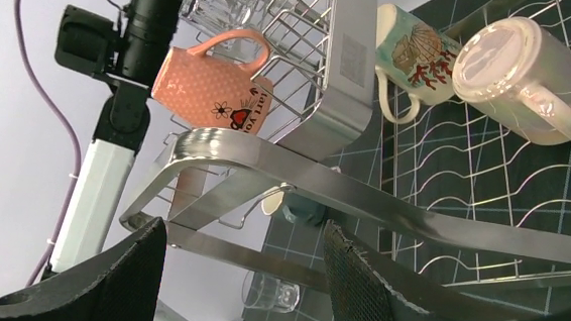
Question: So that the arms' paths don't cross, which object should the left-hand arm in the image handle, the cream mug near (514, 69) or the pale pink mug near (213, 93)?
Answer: The pale pink mug.

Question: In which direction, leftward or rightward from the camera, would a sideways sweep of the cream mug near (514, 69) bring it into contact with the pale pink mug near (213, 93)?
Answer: Leftward.

